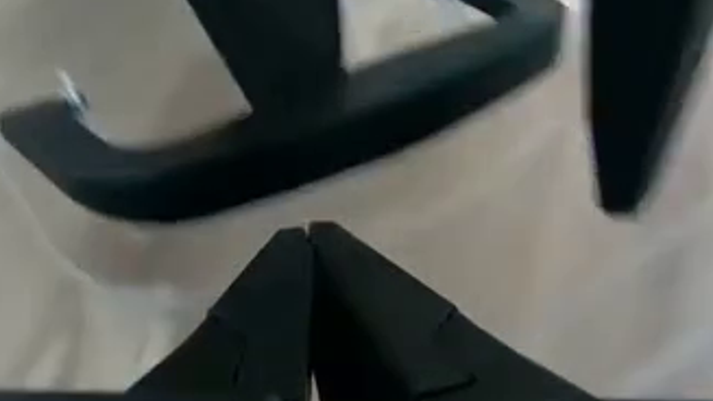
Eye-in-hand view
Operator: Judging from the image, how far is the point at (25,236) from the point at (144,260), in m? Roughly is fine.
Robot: approximately 0.02 metres
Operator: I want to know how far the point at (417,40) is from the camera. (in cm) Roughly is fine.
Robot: approximately 18 centimetres
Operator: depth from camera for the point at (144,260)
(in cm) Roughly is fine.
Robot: approximately 13 centimetres
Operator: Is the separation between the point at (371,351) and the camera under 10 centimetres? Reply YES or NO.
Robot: YES
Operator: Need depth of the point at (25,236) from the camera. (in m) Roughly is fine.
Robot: approximately 0.12 metres
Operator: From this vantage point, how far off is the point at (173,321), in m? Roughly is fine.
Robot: approximately 0.13 metres
